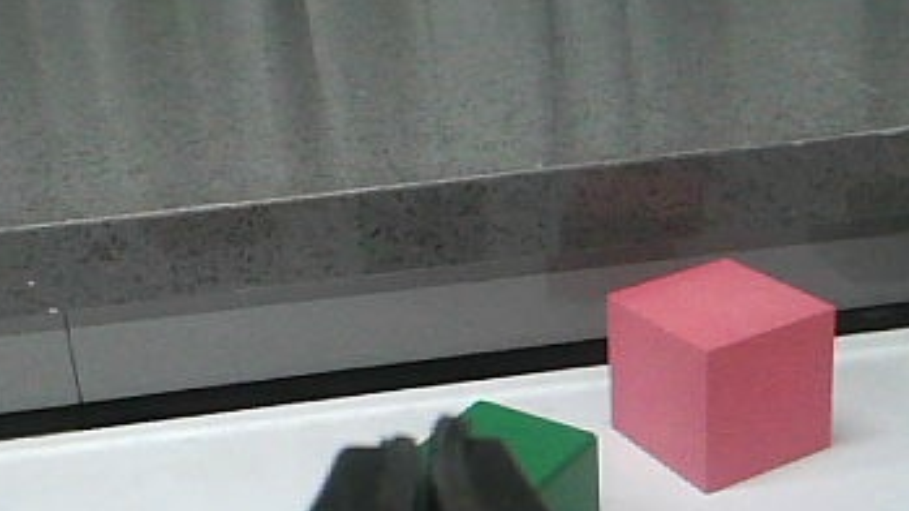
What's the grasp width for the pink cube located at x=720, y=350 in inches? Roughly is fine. That'd be about 3 inches.
